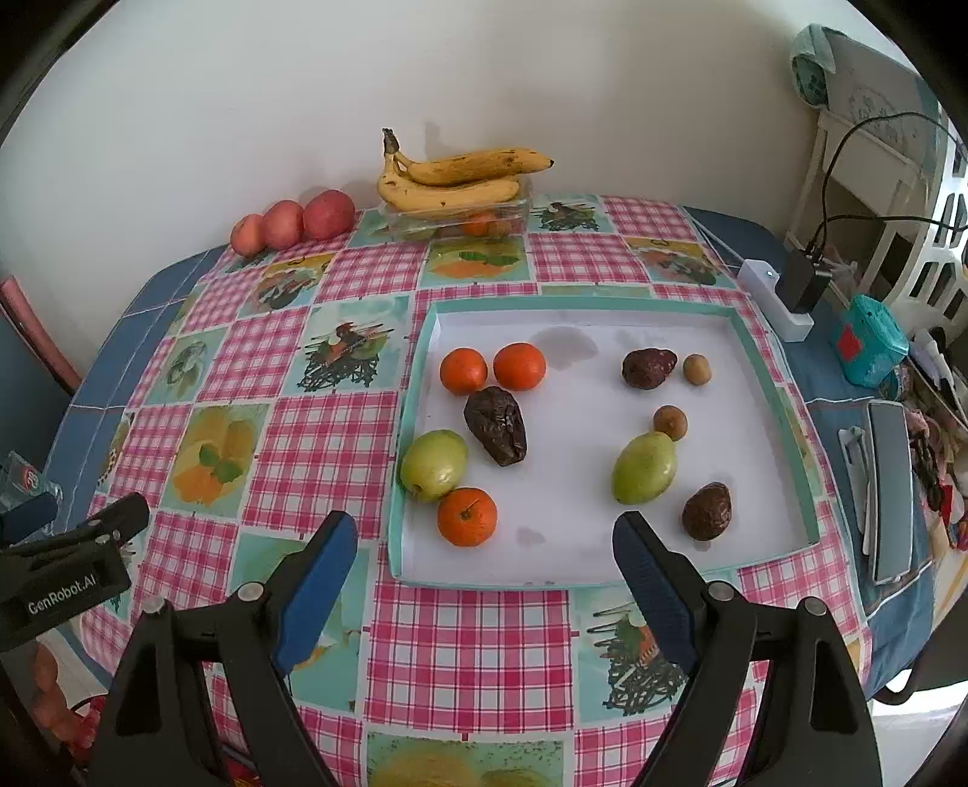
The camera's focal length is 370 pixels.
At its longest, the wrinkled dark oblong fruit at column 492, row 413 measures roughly 5 cm.
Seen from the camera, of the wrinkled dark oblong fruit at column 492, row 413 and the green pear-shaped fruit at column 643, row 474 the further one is the wrinkled dark oblong fruit.
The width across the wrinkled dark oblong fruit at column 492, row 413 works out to 3 cm.
